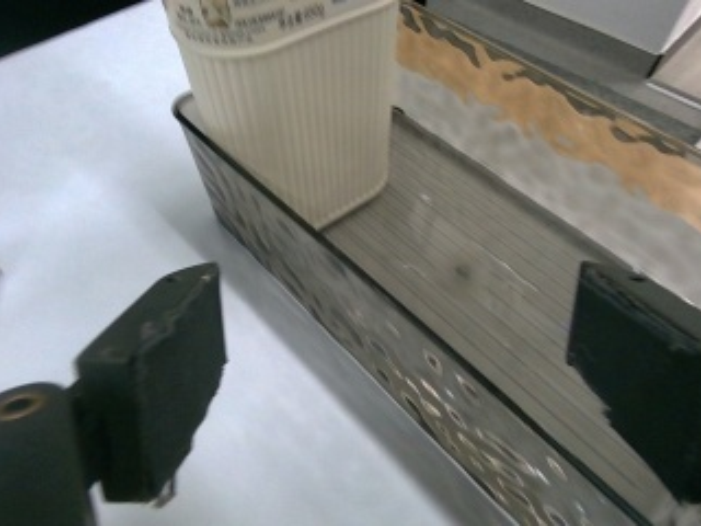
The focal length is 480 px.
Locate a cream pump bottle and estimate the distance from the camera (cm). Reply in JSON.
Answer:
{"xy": [299, 97], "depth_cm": 19.9}

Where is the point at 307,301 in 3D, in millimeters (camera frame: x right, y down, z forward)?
(-20, 19, 231)

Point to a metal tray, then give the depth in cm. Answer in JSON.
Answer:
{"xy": [461, 275], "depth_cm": 25.5}

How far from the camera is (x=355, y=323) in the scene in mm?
195

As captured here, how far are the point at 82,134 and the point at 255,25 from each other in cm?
21.9

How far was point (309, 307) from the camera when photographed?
236 mm

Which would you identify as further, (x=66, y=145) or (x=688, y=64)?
(x=688, y=64)

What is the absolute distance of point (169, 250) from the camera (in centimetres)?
26.7

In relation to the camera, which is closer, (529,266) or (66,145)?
(529,266)

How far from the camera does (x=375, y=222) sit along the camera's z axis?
10.87 inches

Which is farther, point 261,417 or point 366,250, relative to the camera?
point 366,250

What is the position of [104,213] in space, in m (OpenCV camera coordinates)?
(-0.146, -0.029, 0.283)

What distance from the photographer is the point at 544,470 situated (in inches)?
5.51

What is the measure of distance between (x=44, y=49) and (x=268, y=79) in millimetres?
310

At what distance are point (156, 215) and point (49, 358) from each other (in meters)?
0.095

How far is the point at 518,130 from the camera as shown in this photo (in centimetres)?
26.6

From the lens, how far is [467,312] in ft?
0.795

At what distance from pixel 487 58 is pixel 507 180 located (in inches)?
2.94

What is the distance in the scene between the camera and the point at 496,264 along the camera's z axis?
0.848 ft
